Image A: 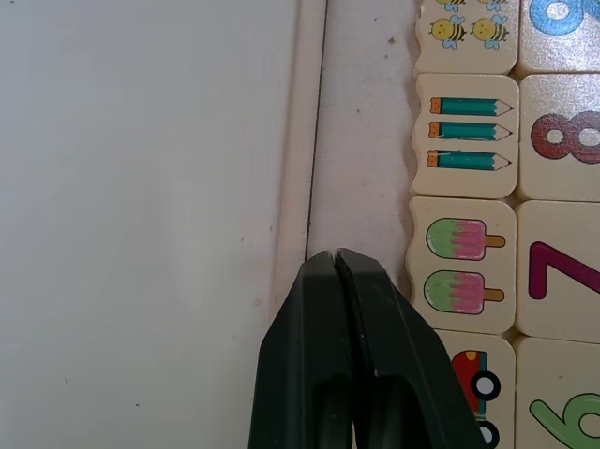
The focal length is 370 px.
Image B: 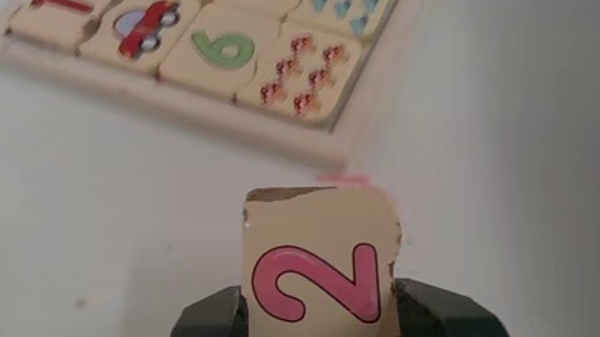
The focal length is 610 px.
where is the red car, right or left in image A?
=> Right
